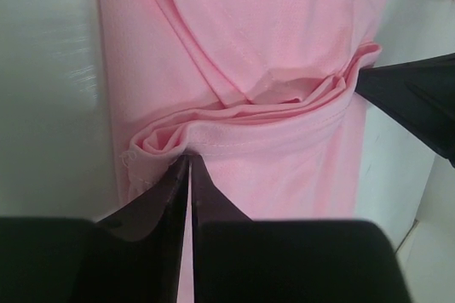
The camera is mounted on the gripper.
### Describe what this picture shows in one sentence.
A piece of pink fabric with a bunched-up fold lies on a pale surface, with black gripper parts at the bottom and another black tool tip touching the fabric on the right.

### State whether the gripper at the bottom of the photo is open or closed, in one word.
Closed

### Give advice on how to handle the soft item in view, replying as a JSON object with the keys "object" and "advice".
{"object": "pink fabric", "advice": "Pinch a raised fold or edge gently but firmly, then lift slowly so that the fabric doesn't slip or snag."}

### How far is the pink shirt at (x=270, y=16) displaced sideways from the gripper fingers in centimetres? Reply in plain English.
Close to 3.8 cm right.

